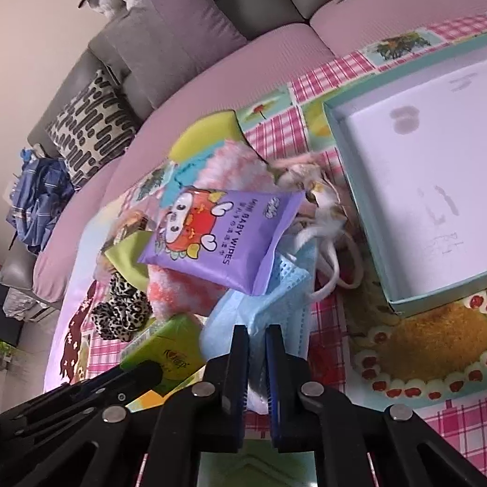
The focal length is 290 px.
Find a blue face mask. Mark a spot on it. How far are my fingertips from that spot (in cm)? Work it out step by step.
Where the fingertips would meet: pixel (255, 337), depth ≈ 12.9 cm
Blue face mask: pixel (285, 304), depth ≈ 12.7 cm
Ahead = object depth − fingertip depth = 12.7 − 12.9 = -0.2 cm
Right of the fingertips ≈ 1.3 cm
Down from the fingertips ≈ -1.6 cm
Total distance = √(ahead² + right² + down²) = √((-0.2)² + 1.3² + (-1.6)²) = 2.1 cm
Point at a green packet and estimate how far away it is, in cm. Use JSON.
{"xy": [168, 342], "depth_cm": 18.4}
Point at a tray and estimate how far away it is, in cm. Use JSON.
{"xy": [480, 152], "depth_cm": 16.0}
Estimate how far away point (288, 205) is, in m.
0.15
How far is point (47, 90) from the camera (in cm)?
110.8
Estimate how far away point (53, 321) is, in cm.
207.9
